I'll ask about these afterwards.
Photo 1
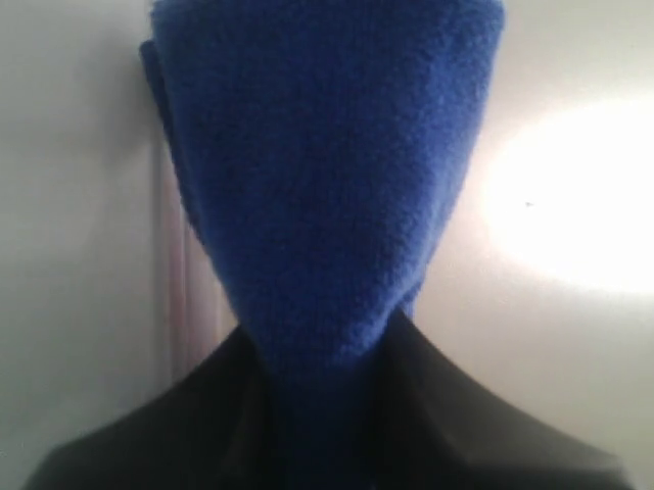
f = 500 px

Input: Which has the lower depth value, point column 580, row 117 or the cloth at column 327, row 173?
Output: the cloth at column 327, row 173
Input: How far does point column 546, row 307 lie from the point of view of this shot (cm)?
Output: about 27.5 cm
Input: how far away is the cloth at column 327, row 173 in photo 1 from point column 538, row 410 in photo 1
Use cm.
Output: about 24.6 cm
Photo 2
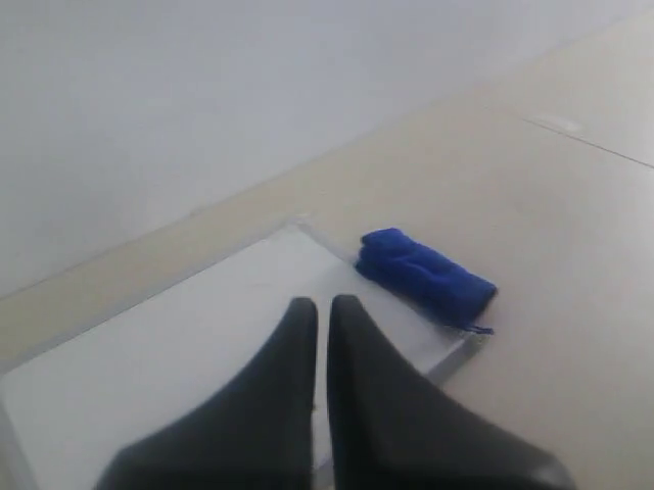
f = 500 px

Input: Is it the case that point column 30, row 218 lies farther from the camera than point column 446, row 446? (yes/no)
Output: yes
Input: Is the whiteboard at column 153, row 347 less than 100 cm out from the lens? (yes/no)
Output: yes
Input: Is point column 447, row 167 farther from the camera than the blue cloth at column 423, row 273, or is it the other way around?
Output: point column 447, row 167
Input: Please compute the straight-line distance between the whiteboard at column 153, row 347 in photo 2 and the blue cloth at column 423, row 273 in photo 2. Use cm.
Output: about 30.2 cm
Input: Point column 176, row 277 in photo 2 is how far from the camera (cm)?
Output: about 62.2 cm
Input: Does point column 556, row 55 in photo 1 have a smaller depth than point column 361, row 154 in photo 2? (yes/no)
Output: yes
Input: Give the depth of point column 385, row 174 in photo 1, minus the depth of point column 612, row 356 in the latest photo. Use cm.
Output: -41.3 cm
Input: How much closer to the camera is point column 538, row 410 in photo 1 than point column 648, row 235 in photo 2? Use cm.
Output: 36.4 cm
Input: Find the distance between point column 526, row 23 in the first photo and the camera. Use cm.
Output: about 24.8 cm
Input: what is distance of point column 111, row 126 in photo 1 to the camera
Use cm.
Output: about 12.5 cm
